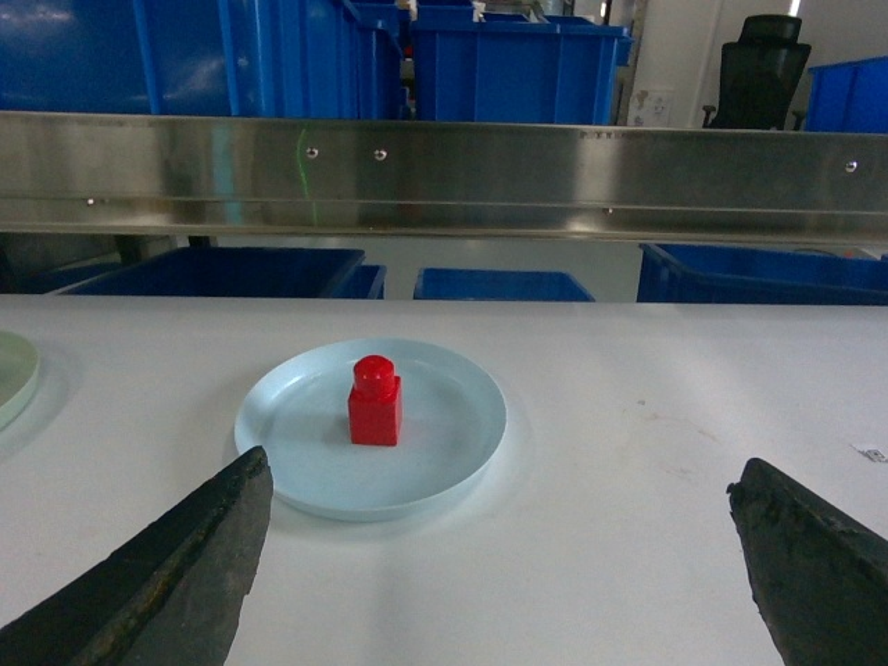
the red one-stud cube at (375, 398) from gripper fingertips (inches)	10.4
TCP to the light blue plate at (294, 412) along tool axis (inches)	9.6
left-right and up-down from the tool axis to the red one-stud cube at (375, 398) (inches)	left by 2.5 and down by 5.5
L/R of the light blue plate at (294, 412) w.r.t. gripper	left
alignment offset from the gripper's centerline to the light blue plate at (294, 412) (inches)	left by 5.1 and down by 6.8
